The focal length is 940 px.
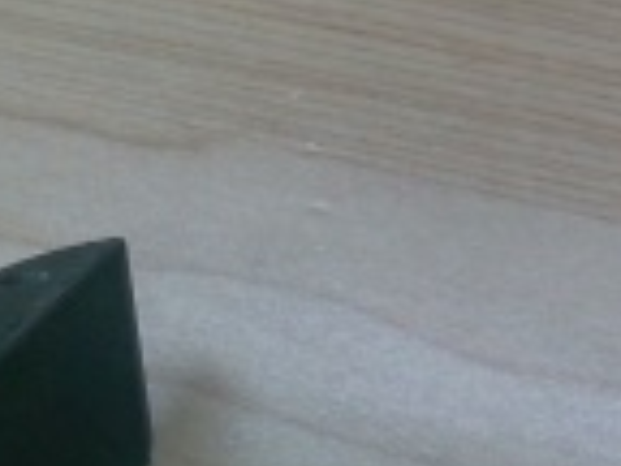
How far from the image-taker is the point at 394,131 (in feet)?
0.371

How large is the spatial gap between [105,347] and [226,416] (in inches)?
0.91

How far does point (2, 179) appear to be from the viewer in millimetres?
121

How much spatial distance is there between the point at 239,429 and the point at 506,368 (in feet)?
0.093

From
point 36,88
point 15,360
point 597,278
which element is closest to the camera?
point 15,360

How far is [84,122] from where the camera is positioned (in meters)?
0.122

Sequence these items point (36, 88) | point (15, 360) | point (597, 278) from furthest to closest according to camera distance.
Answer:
point (36, 88) → point (597, 278) → point (15, 360)

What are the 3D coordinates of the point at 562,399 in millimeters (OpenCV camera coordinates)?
(26, 17, 95)

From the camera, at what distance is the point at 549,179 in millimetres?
106

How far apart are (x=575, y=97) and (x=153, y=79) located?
0.053m

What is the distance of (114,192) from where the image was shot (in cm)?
11.7

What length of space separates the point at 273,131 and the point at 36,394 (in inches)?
1.99

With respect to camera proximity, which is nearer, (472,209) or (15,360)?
(15,360)

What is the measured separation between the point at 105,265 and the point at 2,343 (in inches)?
0.51

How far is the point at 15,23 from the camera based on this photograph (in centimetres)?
13.2

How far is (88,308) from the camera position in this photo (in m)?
0.081

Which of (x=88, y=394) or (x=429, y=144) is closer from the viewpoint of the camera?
(x=88, y=394)

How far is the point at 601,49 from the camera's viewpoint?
11.2cm

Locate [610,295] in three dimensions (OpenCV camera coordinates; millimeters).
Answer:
(33, 7, 99)

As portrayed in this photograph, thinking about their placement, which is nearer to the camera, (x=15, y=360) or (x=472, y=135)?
(x=15, y=360)

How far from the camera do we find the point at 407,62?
0.117 meters

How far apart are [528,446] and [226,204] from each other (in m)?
0.045

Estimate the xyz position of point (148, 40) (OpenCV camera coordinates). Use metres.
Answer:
(-0.020, -0.025, 0.126)
